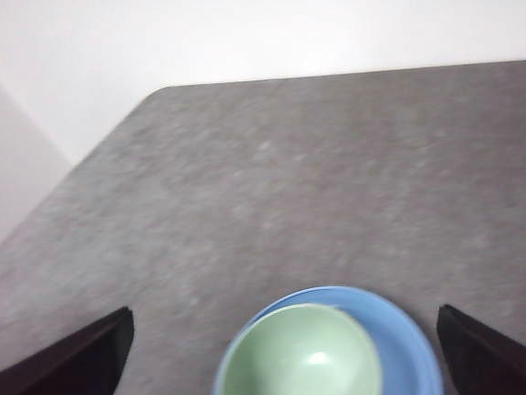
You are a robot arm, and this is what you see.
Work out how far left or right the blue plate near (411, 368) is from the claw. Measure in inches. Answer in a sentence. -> The off-center distance of the blue plate near (411, 368) from the gripper centerline is 4.3 inches to the right.
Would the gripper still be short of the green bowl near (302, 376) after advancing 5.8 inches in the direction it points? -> Yes.
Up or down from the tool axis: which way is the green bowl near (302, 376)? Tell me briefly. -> Shift down.
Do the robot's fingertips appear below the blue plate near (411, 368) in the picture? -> No.
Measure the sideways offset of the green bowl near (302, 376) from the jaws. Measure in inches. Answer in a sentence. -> The off-center distance of the green bowl near (302, 376) from the gripper centerline is 0.6 inches to the right.
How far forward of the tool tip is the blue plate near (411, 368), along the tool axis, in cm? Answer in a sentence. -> Along where the gripper points, the separation between its tips and the blue plate near (411, 368) is 18.5 centimetres.
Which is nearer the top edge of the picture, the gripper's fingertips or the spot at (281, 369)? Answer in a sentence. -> The gripper's fingertips are nearer the top of the picture than the spot at (281, 369).
